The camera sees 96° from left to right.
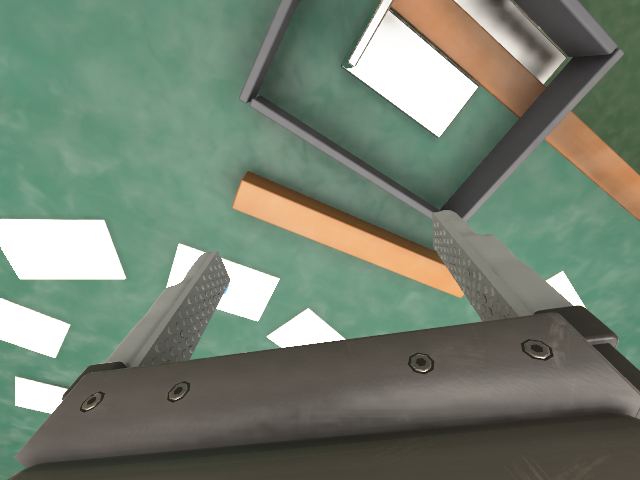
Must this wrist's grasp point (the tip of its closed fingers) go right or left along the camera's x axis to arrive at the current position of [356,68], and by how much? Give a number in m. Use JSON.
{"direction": "right", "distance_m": 0.033}

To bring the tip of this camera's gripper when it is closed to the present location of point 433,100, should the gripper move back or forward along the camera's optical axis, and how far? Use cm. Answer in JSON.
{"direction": "forward", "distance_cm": 14.4}

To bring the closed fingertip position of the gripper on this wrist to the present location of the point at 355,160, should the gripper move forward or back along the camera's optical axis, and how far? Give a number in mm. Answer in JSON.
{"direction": "forward", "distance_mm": 138}

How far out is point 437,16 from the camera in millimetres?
266

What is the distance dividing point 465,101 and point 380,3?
143 millimetres

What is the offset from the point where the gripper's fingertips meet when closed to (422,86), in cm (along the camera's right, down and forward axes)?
(10.0, -15.8, 13.7)

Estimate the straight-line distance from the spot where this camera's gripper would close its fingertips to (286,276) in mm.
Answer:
265

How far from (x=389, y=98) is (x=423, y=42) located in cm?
5.4

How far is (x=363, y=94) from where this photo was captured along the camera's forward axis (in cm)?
29.8

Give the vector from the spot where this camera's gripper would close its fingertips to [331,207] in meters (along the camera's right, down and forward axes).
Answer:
(0.012, -0.044, 0.201)

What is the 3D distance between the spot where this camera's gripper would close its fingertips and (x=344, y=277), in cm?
26.7

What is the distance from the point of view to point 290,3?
218mm

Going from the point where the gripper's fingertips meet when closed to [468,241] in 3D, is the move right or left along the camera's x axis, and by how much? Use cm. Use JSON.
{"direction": "right", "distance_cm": 5.5}

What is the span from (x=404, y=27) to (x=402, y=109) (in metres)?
0.07

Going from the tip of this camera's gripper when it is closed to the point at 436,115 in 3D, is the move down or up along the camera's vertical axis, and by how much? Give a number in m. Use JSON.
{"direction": "up", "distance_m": 0.135}

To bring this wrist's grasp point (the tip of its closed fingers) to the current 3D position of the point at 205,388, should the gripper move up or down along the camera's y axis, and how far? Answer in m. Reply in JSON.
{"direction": "down", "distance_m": 0.027}

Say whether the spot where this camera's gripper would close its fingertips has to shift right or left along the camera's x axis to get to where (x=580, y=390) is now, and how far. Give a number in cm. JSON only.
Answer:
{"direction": "right", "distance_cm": 3.9}

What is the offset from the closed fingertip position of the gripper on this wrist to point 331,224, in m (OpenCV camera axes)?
(0.011, -0.022, 0.178)

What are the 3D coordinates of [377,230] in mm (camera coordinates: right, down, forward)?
(71, -12, 359)

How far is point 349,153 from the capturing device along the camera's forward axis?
1.008 feet
